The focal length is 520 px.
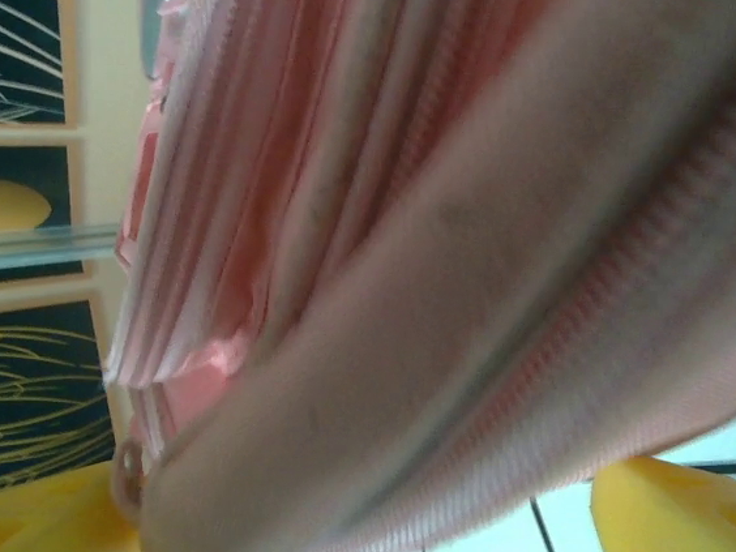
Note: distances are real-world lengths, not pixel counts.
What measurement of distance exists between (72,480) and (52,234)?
82.2 centimetres

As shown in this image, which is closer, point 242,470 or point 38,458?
point 242,470

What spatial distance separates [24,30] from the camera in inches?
17.57

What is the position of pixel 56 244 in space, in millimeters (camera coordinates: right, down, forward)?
(-473, -48, 769)

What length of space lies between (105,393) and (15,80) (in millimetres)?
444

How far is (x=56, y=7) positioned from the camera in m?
0.435

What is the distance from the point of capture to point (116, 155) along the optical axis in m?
0.648

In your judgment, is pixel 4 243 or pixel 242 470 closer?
pixel 242 470

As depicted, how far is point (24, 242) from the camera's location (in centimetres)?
74.8

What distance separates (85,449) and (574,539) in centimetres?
71.9

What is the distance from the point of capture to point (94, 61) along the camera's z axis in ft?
1.637

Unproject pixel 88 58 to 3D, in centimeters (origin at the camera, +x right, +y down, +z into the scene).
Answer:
(-26.9, -20.9, 49.2)

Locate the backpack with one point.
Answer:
(436, 276)

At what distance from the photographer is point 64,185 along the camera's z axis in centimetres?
67.5

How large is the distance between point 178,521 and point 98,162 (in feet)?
2.263

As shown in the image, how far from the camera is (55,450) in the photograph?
2.271ft

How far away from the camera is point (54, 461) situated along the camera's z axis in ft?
2.255

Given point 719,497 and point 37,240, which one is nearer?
point 719,497
